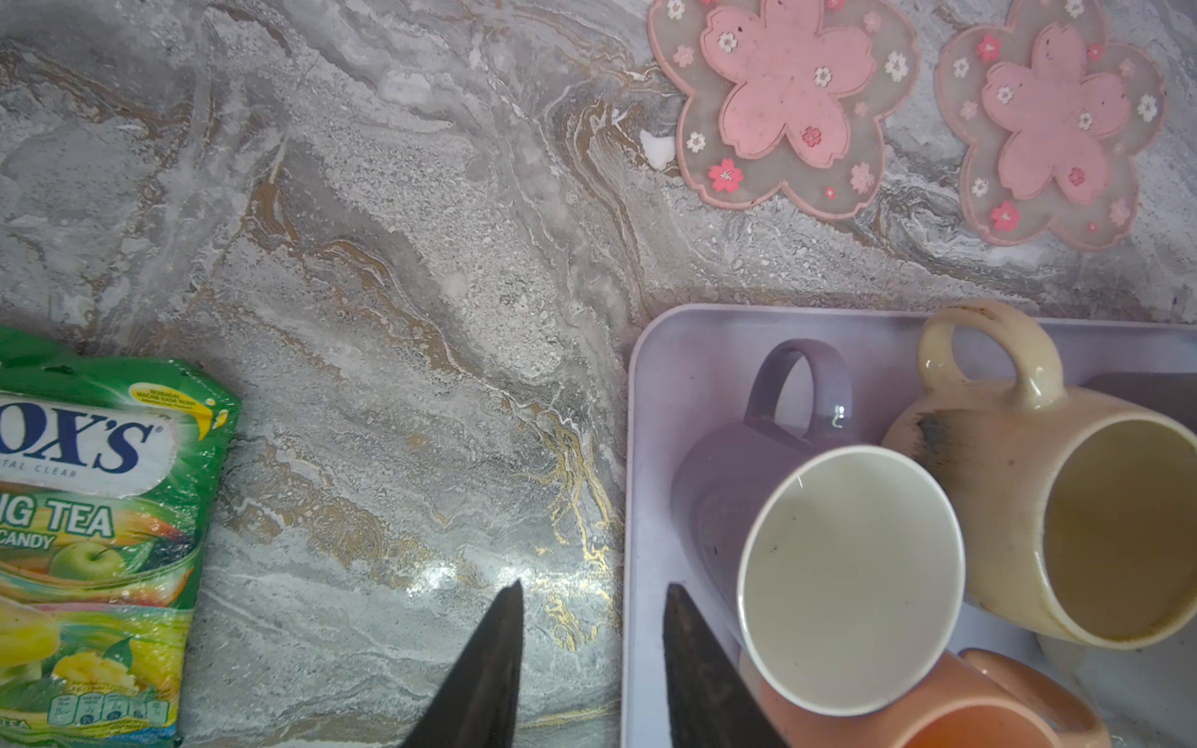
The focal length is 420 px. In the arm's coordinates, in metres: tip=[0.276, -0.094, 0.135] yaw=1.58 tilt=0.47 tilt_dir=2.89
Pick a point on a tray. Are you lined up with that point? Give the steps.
Tray: pixel (700, 351)
Spot straight below the gripper: (558, 468)
Error right in the image ≈ 0.076 m
Error up in the image ≈ 0.056 m
Image right, in the arm's axes = (cos(yaw), sin(yaw)) = (cos(1.58), sin(1.58)) = (-0.009, 1.000)
Image up, in the arm's axes = (-sin(yaw), cos(yaw)) = (-1.000, -0.009)
Move = error right × image right + error up × image up = 0.076 × (-0.009, 1.000) + 0.056 × (-1.000, -0.009) = (-0.057, 0.075) m
New position = tip + move = (0.276, -0.094) + (-0.057, 0.075) = (0.219, -0.019) m
Distance to move = √((-0.057)² + 0.075²) = 0.094 m
Lined up (within 0.02 m)? 0.094 ≥ 0.02, so no
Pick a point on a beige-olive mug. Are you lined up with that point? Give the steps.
Beige-olive mug: pixel (1074, 533)
Spot straight below the gripper: (558, 468)
Error right in the image ≈ 0.234 m
Error up in the image ≈ -0.023 m
Image right, in the arm's axes = (cos(yaw), sin(yaw)) = (cos(1.58), sin(1.58)) = (-0.009, 1.000)
Image up, in the arm's axes = (-sin(yaw), cos(yaw)) = (-1.000, -0.009)
Move = error right × image right + error up × image up = 0.234 × (-0.009, 1.000) + (-0.023) × (-1.000, -0.009) = (0.021, 0.234) m
New position = tip + move = (0.276, -0.094) + (0.021, 0.234) = (0.297, 0.140) m
Distance to move = √(0.021² + 0.234²) = 0.235 m
Lined up (within 0.02 m)? 0.235 ≥ 0.02, so no
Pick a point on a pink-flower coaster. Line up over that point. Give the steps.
Pink-flower coaster: pixel (1053, 100)
Spot straight below the gripper: (558, 468)
Error right in the image ≈ 0.296 m
Error up in the image ≈ 0.196 m
Image right, in the arm's axes = (cos(yaw), sin(yaw)) = (cos(1.58), sin(1.58)) = (-0.009, 1.000)
Image up, in the arm's axes = (-sin(yaw), cos(yaw)) = (-1.000, -0.009)
Move = error right × image right + error up × image up = 0.296 × (-0.009, 1.000) + 0.196 × (-1.000, -0.009) = (-0.199, 0.294) m
New position = tip + move = (0.276, -0.094) + (-0.199, 0.294) = (0.077, 0.200) m
Distance to move = √((-0.199)² + 0.294²) = 0.355 m
Lined up before moving (within 0.02 m)? 0.355 ≥ 0.02, so no
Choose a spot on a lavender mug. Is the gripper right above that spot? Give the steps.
Lavender mug: pixel (866, 525)
Spot straight below the gripper: (558, 468)
Error right in the image ≈ 0.129 m
Error up in the image ≈ -0.014 m
Image right, in the arm's axes = (cos(yaw), sin(yaw)) = (cos(1.58), sin(1.58)) = (-0.009, 1.000)
Image up, in the arm's axes = (-sin(yaw), cos(yaw)) = (-1.000, -0.009)
Move = error right × image right + error up × image up = 0.129 × (-0.009, 1.000) + (-0.014) × (-1.000, -0.009) = (0.013, 0.129) m
New position = tip + move = (0.276, -0.094) + (0.013, 0.129) = (0.289, 0.035) m
Distance to move = √(0.013² + 0.129²) = 0.130 m
Lined up (within 0.02 m)? 0.130 ≥ 0.02, so no
